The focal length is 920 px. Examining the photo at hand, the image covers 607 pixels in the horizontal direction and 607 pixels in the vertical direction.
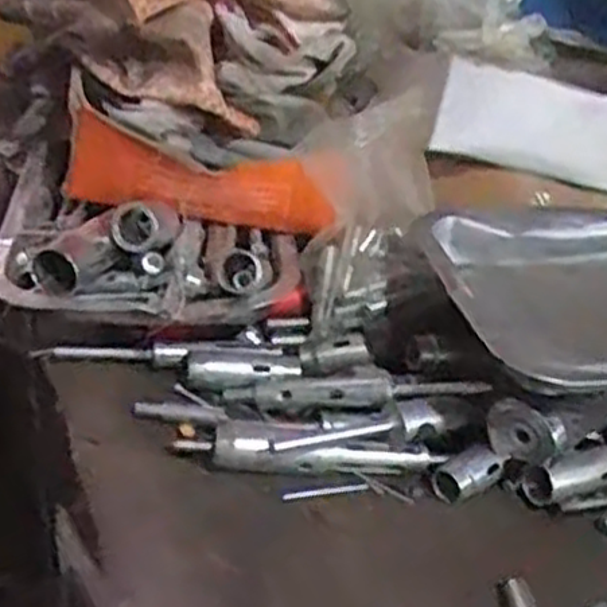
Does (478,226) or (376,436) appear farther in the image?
(478,226)

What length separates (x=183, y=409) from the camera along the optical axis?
0.53 meters

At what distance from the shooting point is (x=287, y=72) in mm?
590

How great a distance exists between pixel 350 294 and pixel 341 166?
81 mm

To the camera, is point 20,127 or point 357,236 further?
point 20,127

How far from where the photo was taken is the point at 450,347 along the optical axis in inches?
21.71

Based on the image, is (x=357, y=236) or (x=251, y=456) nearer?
(x=251, y=456)

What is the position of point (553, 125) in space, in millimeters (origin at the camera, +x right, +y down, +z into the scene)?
(169, -120, 628)

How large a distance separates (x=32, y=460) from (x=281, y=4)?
1.04m

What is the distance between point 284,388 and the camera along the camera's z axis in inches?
21.34

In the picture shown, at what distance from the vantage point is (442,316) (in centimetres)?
56.2

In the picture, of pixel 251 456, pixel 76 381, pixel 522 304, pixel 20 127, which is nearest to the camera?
pixel 251 456

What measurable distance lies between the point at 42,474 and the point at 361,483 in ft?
3.51

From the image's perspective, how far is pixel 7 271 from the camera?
0.55 metres

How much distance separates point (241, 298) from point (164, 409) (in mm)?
78

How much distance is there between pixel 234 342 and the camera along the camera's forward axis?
0.58 m

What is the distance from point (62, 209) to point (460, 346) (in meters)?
0.27

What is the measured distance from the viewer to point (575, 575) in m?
0.48

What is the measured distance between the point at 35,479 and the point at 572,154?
43.07 inches

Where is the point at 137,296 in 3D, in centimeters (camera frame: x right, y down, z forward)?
(-9.9, -0.4, 55.5)

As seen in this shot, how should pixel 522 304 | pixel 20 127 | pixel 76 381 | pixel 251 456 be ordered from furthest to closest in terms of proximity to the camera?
pixel 20 127 > pixel 522 304 > pixel 76 381 > pixel 251 456

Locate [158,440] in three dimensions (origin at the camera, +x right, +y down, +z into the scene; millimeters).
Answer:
(-82, 77, 515)

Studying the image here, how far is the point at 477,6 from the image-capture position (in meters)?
0.65
